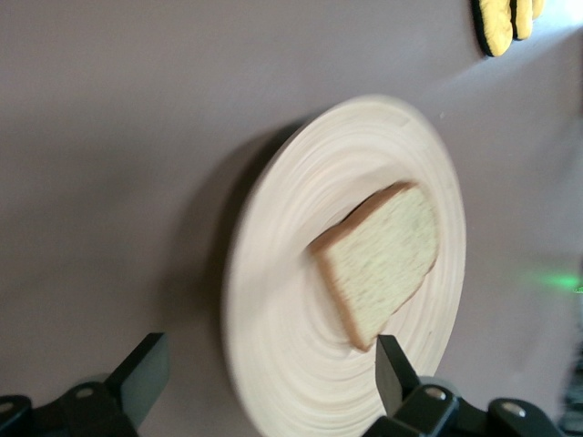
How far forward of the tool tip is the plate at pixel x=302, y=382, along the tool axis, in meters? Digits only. 0.112
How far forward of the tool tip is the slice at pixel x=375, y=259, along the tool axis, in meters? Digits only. 0.150
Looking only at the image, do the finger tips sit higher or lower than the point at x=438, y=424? higher
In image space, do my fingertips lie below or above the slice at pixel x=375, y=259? below
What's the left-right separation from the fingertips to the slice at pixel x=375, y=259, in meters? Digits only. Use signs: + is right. 0.082
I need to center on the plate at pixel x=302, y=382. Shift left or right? right
